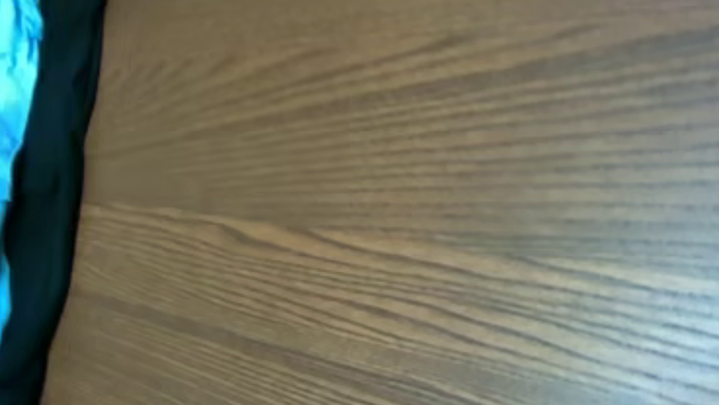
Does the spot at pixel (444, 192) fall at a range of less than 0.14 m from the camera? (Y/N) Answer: N
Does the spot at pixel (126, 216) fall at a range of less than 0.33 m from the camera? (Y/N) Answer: N
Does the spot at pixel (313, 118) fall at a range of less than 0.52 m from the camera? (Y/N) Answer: Y
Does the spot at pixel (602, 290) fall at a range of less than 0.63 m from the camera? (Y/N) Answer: Y
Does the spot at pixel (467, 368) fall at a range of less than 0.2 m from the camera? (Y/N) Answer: N
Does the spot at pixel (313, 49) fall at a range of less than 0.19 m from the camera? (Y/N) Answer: N
